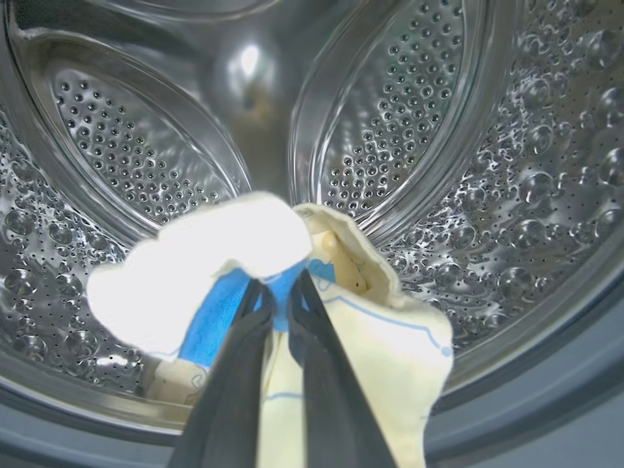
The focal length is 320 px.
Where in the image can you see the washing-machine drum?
(125,149)

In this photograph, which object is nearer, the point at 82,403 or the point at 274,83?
the point at 82,403

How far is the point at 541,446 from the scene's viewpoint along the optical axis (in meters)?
0.104

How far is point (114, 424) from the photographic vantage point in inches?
6.14

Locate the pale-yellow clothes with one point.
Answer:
(379, 338)

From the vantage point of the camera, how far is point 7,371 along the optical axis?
0.139 m

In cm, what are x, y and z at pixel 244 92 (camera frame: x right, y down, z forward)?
(-7.1, -14.8, 33.1)

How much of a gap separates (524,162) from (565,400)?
0.230 m

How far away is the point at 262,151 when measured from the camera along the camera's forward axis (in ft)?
1.175

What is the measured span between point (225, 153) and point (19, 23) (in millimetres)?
218

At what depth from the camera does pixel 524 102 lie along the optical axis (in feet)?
0.938

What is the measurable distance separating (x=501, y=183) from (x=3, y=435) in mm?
380

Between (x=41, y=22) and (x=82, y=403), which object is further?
(x=41, y=22)

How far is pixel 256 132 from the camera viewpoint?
0.350 metres

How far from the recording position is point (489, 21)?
11.80 inches

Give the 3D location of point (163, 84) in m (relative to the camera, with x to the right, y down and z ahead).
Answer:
(-0.152, -0.155, 0.316)

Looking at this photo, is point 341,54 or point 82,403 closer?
point 82,403

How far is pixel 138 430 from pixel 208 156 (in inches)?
10.88

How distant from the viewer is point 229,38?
0.304m
